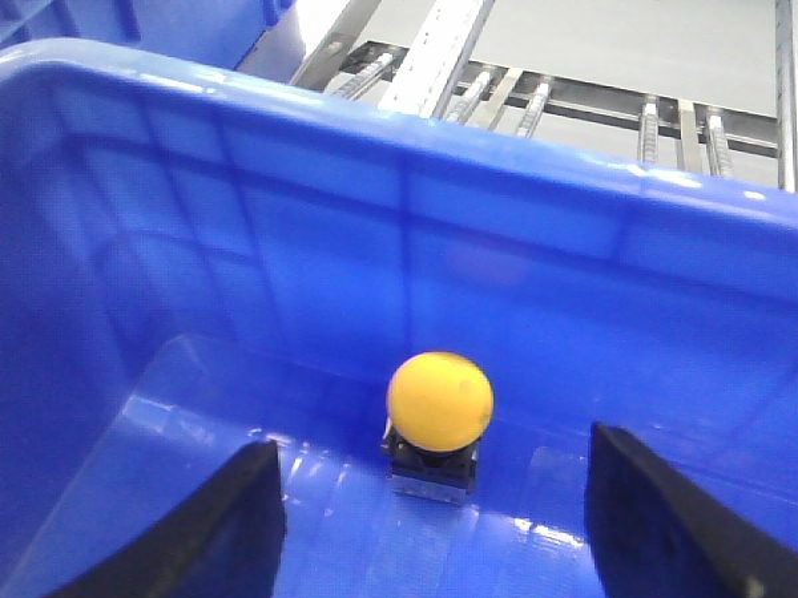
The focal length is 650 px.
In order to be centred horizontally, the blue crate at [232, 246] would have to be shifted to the right.
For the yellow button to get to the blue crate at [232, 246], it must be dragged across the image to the left.
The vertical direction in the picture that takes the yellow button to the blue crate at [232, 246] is up.
